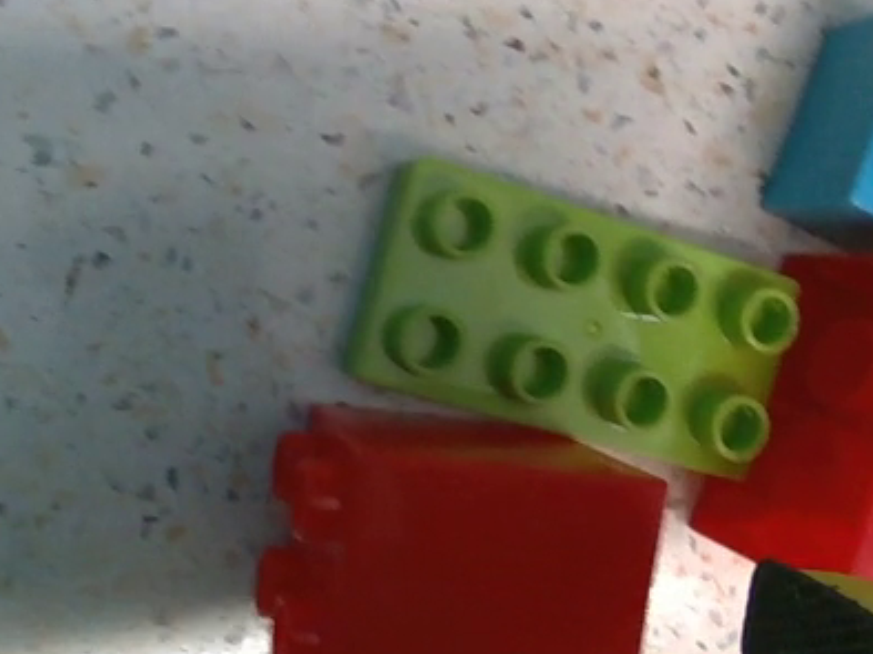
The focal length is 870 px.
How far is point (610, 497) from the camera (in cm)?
9.8
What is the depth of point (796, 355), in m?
0.13
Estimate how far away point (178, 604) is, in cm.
12.1
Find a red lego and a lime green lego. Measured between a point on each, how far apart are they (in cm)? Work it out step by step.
Red lego: pixel (459, 590), depth ≈ 9.5 cm
Lime green lego: pixel (517, 307), depth ≈ 11.8 cm
Gap in the image plane ≈ 3.3 cm
Depth gap = 11.8 − 9.5 = 2.3 cm
Straight-line distance = √(gap in the image plane² + depth gap²) = √(3.3² + 2.3²) = 4.0 cm
